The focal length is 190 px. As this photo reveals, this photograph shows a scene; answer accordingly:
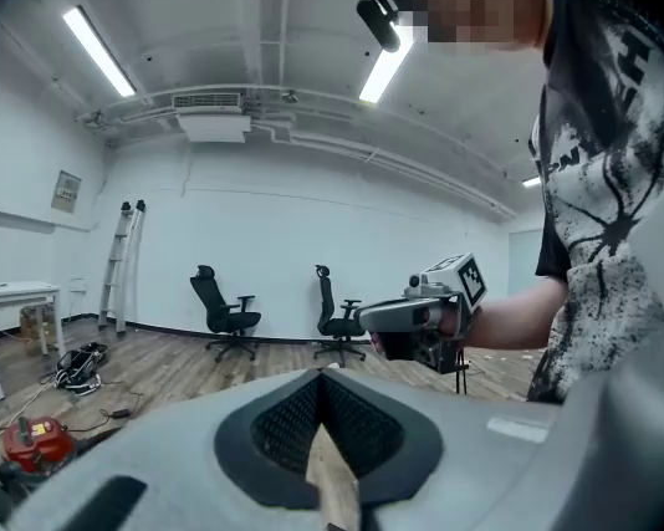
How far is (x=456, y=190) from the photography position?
9.358ft

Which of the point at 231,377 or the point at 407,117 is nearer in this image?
the point at 231,377

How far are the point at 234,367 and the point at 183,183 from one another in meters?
2.57

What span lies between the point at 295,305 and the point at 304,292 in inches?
8.20

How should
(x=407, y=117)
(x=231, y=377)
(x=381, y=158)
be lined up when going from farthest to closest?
(x=381, y=158) > (x=407, y=117) > (x=231, y=377)

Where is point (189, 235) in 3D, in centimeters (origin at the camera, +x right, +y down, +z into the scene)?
(-190.8, -43.6, 214.2)

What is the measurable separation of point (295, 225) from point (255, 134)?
1.55 metres

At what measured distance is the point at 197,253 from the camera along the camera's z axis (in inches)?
85.11

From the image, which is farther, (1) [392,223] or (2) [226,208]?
(1) [392,223]

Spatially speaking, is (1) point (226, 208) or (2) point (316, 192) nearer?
(1) point (226, 208)

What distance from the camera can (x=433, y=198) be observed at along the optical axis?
10.523 ft

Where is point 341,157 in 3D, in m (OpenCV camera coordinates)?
(0.164, -1.700, 2.772)

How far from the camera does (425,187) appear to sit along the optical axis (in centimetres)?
317.8

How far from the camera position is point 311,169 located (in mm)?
2637

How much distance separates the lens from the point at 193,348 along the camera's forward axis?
1.78 m

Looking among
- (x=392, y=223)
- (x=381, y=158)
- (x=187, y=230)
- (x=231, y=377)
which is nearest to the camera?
(x=231, y=377)

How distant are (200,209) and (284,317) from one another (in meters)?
1.90

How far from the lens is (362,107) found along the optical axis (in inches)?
89.96

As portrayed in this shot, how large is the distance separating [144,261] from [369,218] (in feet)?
11.06

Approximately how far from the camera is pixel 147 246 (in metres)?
1.96

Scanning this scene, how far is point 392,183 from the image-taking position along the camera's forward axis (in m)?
2.99

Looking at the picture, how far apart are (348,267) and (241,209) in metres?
1.70

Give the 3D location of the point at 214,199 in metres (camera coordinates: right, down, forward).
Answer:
(-1.593, -0.936, 2.255)
